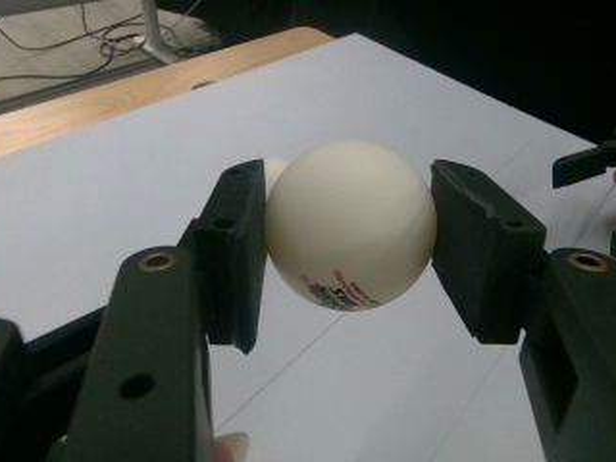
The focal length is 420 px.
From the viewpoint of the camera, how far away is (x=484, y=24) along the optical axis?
42.34 inches

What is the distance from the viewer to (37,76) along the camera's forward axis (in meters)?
1.738

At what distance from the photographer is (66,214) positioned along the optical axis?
1.047ft

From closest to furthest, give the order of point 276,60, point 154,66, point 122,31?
point 276,60, point 154,66, point 122,31

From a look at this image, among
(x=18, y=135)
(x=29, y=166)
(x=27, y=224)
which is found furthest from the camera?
(x=18, y=135)

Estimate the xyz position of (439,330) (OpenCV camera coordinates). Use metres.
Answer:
(0.089, 0.067, 0.279)

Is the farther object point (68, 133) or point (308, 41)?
point (308, 41)

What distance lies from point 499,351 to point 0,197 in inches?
15.01

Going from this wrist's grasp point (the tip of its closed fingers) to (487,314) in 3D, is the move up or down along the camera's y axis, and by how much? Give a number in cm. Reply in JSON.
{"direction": "down", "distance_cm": 2.2}

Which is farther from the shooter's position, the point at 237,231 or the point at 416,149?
the point at 416,149

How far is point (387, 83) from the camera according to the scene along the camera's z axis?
518 millimetres

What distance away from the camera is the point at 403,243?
0.322 feet

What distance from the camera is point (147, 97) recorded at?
48.4 centimetres

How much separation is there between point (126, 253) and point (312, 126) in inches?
9.07

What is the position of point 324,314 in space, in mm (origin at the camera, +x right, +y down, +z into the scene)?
(11, 56, 278)

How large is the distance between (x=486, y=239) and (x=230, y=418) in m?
0.191

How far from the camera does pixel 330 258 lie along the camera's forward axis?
0.096 meters

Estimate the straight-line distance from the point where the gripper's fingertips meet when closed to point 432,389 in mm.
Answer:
186

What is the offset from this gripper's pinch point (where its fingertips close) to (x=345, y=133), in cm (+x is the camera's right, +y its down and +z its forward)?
(3.1, -9.7, 32.7)

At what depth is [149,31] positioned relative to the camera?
6.196ft

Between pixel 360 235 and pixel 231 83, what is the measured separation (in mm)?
435

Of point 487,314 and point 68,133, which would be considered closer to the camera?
point 487,314

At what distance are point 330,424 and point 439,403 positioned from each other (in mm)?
67

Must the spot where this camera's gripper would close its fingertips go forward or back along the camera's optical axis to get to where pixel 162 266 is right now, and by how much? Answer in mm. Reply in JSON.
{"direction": "back", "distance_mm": 32}

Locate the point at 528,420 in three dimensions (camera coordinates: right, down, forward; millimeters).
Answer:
(130, 112, 240)

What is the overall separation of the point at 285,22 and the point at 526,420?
1760 millimetres

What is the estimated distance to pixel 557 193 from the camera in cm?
39.4
